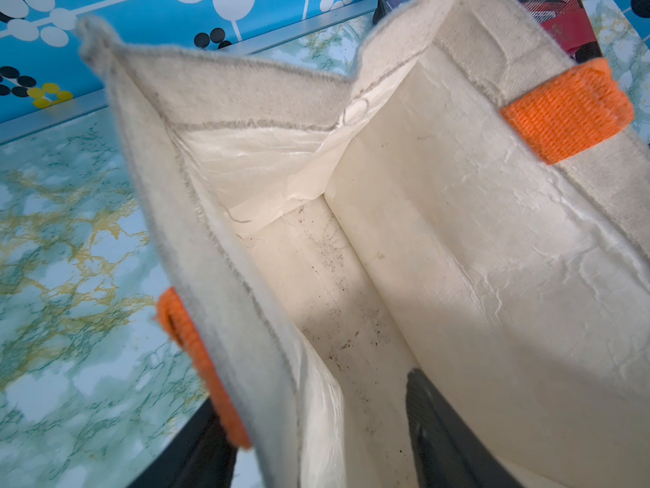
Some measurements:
By my estimate, pixel <126, 215> is 284 millimeters from the camera.
The distance between the lens and pixel <570, 98> is 117 millimeters.
Along the camera's viewing axis, pixel <40, 167> is 274 millimeters out.
Pixel <421, 271> is at a depth of 250 millimeters.
Pixel <232, 462> and pixel <126, 215> sit about 285 millimeters from each other.
Between pixel <325, 257> and pixel <232, 462>, the one closer to the camera is pixel <232, 462>.
A string stretched from pixel <325, 257> to pixel <421, 271> would measure 111 millimeters.
